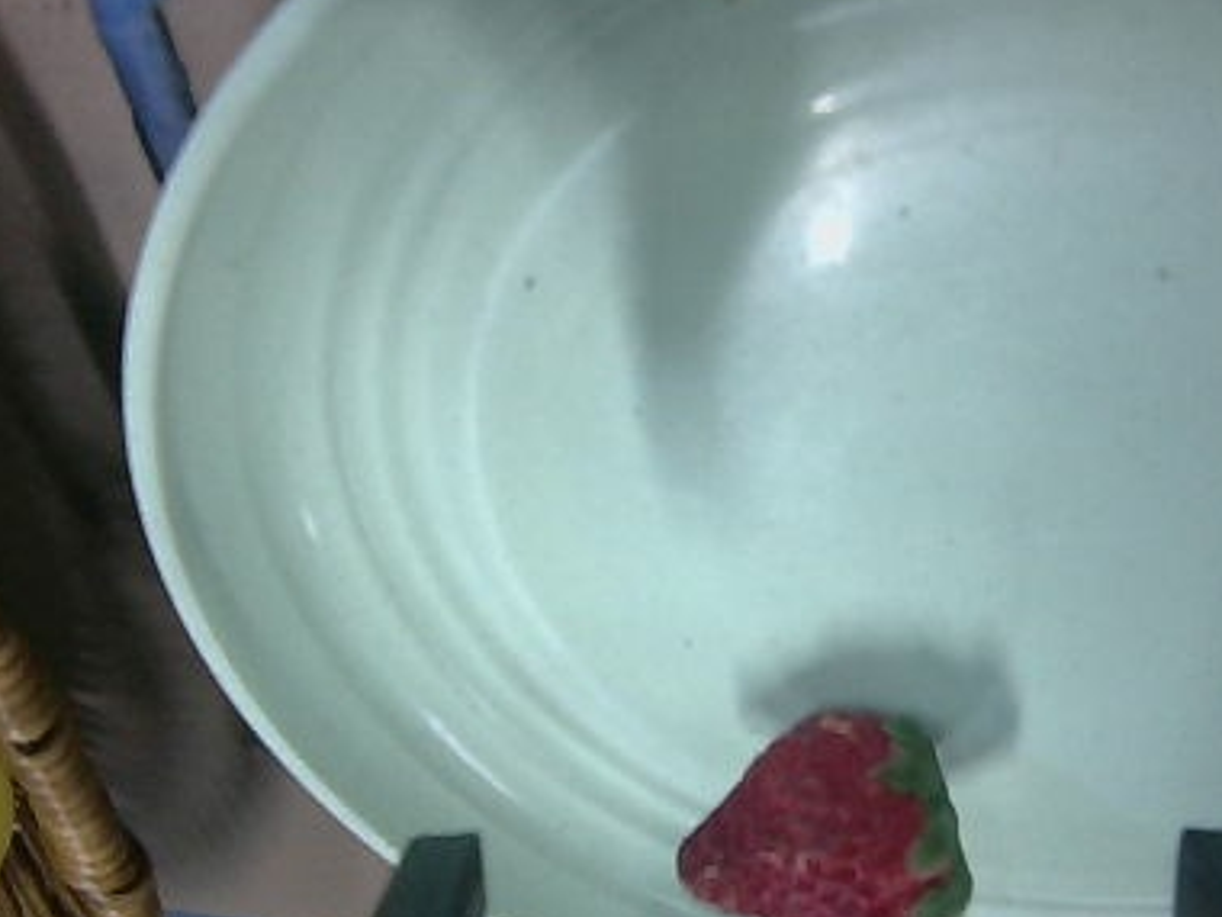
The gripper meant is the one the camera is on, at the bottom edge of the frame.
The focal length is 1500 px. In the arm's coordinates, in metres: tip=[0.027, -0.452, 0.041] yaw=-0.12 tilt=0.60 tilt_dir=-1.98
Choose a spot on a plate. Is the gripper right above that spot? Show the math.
Plate: at (1059, 252)
Going straight down, the gripper lands at: (877, 624)
Offset right in the picture ≈ 0.014 m
Offset up in the picture ≈ 0.057 m
Picture right, in the arm's axes = (cos(yaw), sin(yaw)) = (cos(-0.12), sin(-0.12)) = (0.993, -0.120)
Picture up, in the arm's axes = (-sin(yaw), cos(yaw)) = (0.120, 0.993)
Move = offset right · picture right + offset up · picture up = 0.014 · (0.993, -0.120) + 0.057 · (0.120, 0.993) = (0.021, 0.055) m
Target = tip + move = (0.027, -0.452) + (0.021, 0.055) = (0.048, -0.397) m
Distance to move = √(0.021² + 0.055²) = 0.059 m
Lined up (within 0.02 m)? 0.059 ≥ 0.02, so no
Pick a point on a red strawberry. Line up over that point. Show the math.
Red strawberry: at (837, 847)
Going straight down, the gripper lands at: (877, 624)
Offset right in the picture ≈ -0.001 m
Offset up in the picture ≈ -0.022 m
Picture right, in the arm's axes = (cos(yaw), sin(yaw)) = (cos(-0.12), sin(-0.12)) = (0.993, -0.120)
Picture up, in the arm's axes = (-sin(yaw), cos(yaw)) = (0.120, 0.993)
Move = offset right · picture right + offset up · picture up = -0.001 · (0.993, -0.120) + (-0.022) · (0.120, 0.993) = (-0.004, -0.022) m
Target = tip + move = (0.027, -0.452) + (-0.004, -0.022) = (0.023, -0.474) m
Distance to move = √((-0.004)² + (-0.022)²) = 0.022 m
Lined up to begin with (within 0.02 m)? 0.022 ≥ 0.02, so no
